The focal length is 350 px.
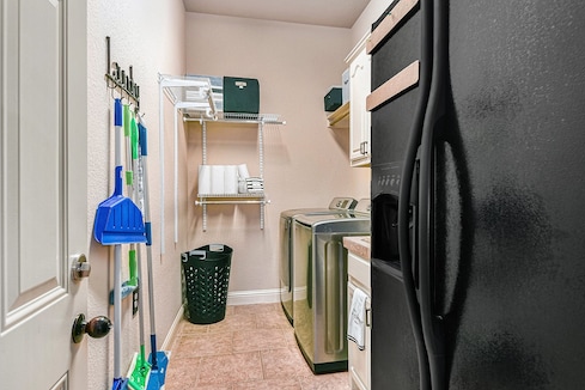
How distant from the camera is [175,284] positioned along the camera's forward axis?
295 cm

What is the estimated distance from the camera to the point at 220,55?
3553mm

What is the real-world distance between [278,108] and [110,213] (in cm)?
263

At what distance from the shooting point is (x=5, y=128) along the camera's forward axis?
595mm

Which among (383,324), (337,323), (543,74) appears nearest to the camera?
(543,74)

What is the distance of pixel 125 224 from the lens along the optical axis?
1.33 meters

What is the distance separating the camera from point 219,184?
3341 millimetres

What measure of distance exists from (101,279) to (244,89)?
2.32 meters

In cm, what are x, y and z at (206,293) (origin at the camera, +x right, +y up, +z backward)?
(-73, -84, -307)

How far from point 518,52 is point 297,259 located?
7.85 ft

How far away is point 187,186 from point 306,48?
193 cm

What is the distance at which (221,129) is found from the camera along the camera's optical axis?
3.58 metres

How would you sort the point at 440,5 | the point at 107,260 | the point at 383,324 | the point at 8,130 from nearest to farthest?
the point at 8,130 < the point at 440,5 < the point at 383,324 < the point at 107,260

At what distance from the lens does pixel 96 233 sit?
128 centimetres

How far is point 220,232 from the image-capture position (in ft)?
12.0

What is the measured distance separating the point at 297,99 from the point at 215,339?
2.42 m

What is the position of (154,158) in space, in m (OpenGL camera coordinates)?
(-0.86, 0.24, -2.24)

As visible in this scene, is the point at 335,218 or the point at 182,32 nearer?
the point at 335,218

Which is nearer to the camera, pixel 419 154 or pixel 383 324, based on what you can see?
pixel 419 154

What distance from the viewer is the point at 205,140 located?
3547 mm

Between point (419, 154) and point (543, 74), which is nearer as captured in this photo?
point (543, 74)

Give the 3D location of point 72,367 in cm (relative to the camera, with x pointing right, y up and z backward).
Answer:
(-50, -39, -85)

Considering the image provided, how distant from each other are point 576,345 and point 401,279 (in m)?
0.49
